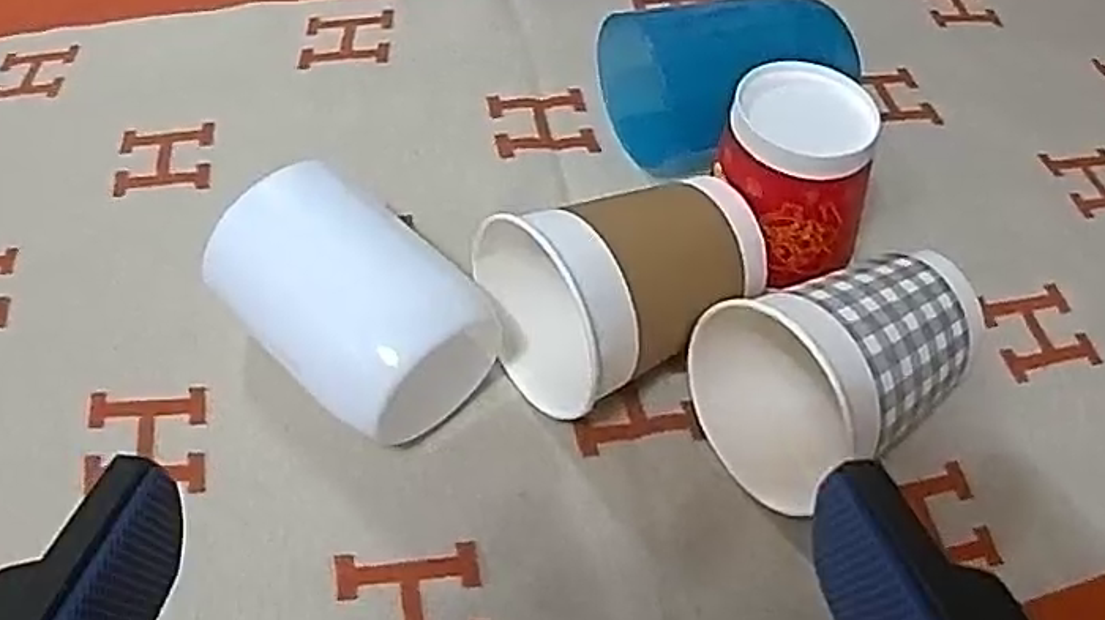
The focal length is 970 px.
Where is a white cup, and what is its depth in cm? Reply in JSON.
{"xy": [349, 321], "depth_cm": 30.1}
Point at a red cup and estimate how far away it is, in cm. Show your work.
Position in the image: (799, 182)
Endpoints: (717, 159), (867, 190)
Size in the image = sqrt((867 - 717)^2 + (190 - 159)^2) = 153 px
Real size ≈ 5.5 cm
Depth = focal length * real size / size in the image = 970 * 5.5 / 153 = 34.9 cm
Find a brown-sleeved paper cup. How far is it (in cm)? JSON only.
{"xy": [625, 289], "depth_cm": 29.6}
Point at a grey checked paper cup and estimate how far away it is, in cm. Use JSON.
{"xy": [835, 371], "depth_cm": 26.5}
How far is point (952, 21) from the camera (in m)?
0.509
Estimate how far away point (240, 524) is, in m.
0.302
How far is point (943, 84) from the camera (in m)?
0.467
